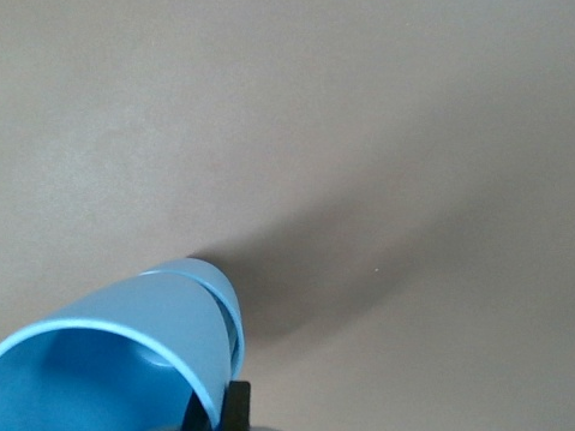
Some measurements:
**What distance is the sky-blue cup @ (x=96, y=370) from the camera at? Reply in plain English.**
Seen from the camera, the sky-blue cup @ (x=96, y=370) lies at a depth of 175 mm.

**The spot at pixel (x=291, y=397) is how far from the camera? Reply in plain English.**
The estimated depth of the spot at pixel (x=291, y=397) from the camera is 345 mm.

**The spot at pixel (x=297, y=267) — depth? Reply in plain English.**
The spot at pixel (x=297, y=267) sits 337 mm from the camera.

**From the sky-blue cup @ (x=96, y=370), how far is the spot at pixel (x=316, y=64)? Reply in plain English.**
The straight-line distance between the sky-blue cup @ (x=96, y=370) and the spot at pixel (x=316, y=64) is 242 mm.

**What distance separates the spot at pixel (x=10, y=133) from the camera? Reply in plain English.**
Relative to the camera, the spot at pixel (x=10, y=133) sits at a depth of 316 mm.

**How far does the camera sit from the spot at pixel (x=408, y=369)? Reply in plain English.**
In camera coordinates, the spot at pixel (x=408, y=369) has a depth of 349 mm.

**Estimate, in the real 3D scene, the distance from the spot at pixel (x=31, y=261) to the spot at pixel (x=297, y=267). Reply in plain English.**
From the spot at pixel (x=31, y=261) to the spot at pixel (x=297, y=267) it is 194 mm.

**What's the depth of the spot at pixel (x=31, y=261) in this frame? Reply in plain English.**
The spot at pixel (x=31, y=261) appears at a camera distance of 324 mm.

